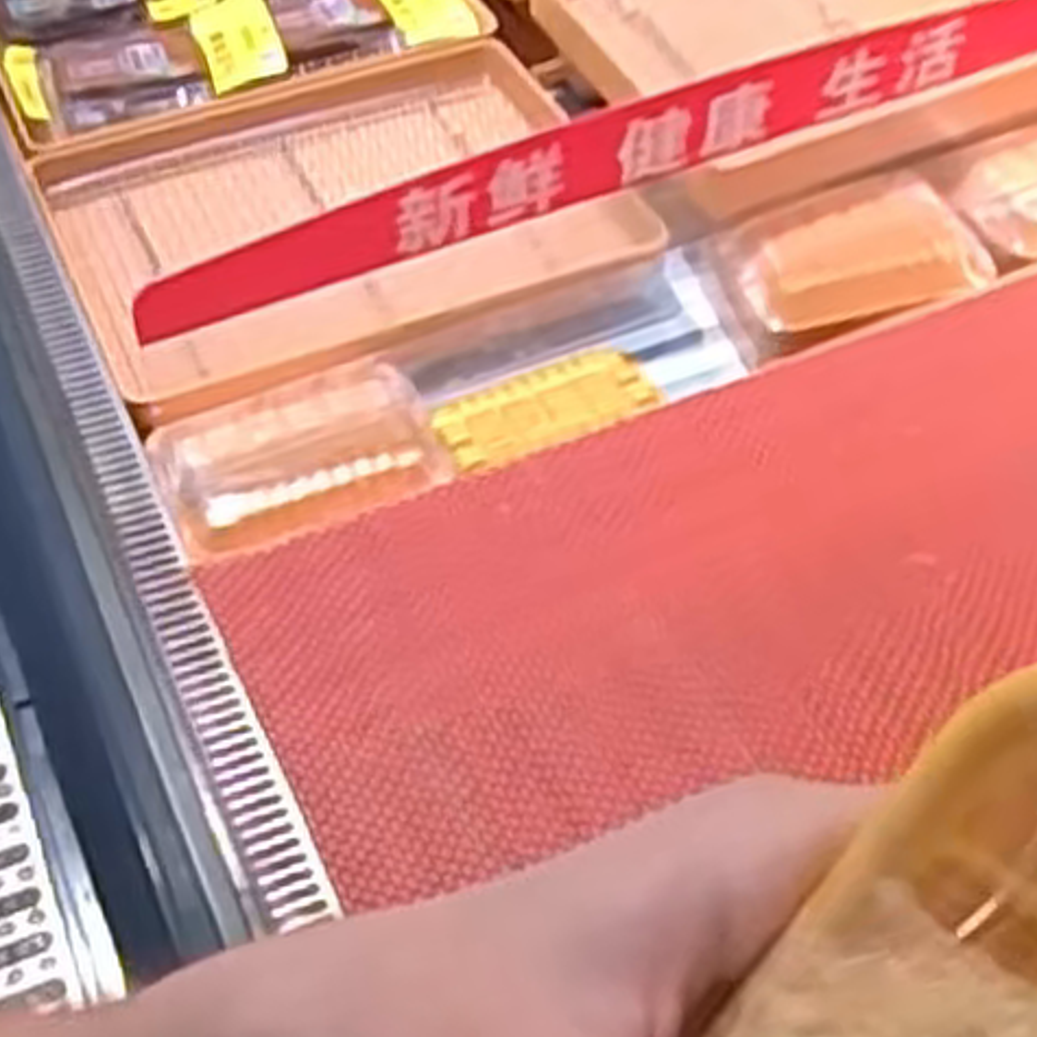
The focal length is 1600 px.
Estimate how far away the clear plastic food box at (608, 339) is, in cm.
109.0
